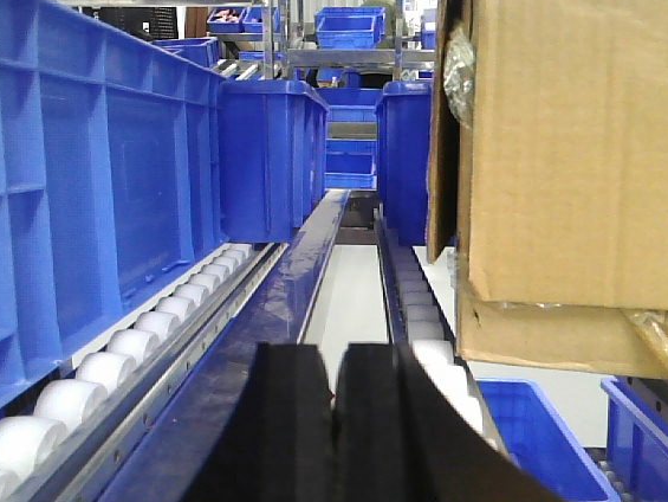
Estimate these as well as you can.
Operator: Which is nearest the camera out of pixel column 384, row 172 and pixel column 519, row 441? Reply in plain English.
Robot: Of pixel column 384, row 172 and pixel column 519, row 441, the camera is closer to pixel column 384, row 172.
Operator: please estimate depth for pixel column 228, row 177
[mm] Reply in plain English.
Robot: Relative to the camera, pixel column 228, row 177 sits at a depth of 599 millimetres.
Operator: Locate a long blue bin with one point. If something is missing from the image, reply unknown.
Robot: column 73, row 188
